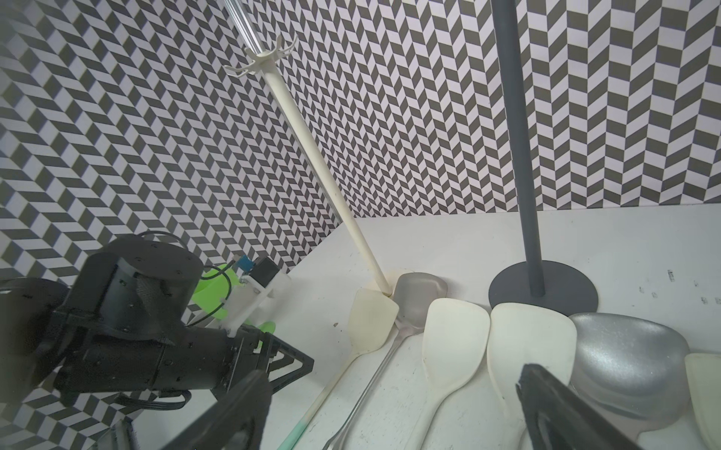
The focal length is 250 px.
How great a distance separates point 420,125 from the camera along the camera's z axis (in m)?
0.556

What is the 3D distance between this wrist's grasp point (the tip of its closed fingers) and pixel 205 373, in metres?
0.254

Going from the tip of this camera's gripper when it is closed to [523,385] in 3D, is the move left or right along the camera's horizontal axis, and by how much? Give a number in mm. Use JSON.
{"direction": "right", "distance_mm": 48}

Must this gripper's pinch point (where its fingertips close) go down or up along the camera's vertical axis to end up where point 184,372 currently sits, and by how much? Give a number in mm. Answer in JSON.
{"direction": "down", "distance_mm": 77}

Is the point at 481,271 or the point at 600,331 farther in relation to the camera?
the point at 481,271

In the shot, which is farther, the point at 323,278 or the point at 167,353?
the point at 323,278

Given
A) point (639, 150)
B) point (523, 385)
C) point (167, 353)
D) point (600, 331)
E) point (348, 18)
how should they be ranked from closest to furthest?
1. point (523, 385)
2. point (167, 353)
3. point (600, 331)
4. point (639, 150)
5. point (348, 18)

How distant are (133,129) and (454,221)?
73.7 centimetres

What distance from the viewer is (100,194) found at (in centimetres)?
51.3

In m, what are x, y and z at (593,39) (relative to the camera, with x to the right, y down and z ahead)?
(0.310, -0.253, 0.352)

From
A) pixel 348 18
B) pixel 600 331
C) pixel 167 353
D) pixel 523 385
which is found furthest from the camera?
pixel 348 18

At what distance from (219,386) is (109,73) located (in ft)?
2.075

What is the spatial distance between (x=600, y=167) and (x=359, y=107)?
1.616ft

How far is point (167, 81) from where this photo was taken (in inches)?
22.78

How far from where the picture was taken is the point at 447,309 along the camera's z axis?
0.365 metres

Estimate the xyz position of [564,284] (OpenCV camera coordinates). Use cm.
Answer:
(27.5, 6.9, 36.0)

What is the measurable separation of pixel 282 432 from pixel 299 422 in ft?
0.097

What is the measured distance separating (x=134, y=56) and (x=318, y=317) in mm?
647

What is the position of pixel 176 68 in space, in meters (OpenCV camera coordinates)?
(-0.457, -0.357, 0.588)

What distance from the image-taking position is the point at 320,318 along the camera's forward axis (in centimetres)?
51.7

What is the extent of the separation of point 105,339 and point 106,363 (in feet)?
0.060

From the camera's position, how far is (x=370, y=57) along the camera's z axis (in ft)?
1.751

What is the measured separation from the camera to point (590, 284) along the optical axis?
346 millimetres

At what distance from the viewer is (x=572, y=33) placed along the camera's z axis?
1.182 feet

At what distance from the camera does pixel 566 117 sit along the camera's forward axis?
414mm

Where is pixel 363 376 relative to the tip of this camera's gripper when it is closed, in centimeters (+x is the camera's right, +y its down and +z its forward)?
(-1.7, 14.6, 27.5)

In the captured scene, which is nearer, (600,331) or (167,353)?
(167,353)
